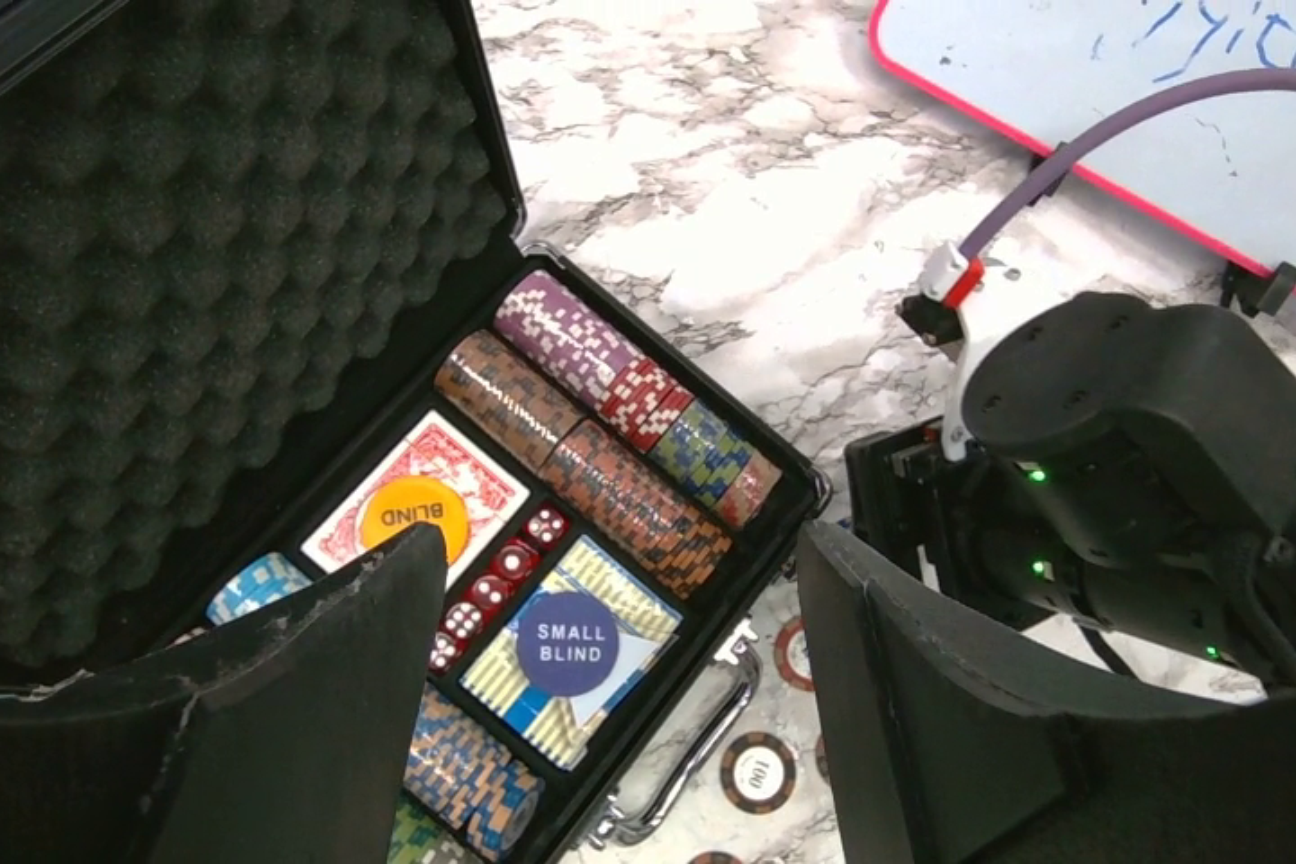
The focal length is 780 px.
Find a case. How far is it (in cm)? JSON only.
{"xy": [47, 90], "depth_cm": 19.4}
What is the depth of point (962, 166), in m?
0.50
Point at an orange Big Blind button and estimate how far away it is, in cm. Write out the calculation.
Location: (414, 499)
Edges: (366, 507), (469, 525)
Apparent size = √((469 - 366)² + (525 - 507)²) = 105 px
Real size ≈ 4.8 cm
Depth = focal length · real size / apparent size = 780 · 4.8 / 105 = 35.7 cm
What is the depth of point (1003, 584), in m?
0.30
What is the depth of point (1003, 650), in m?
0.09
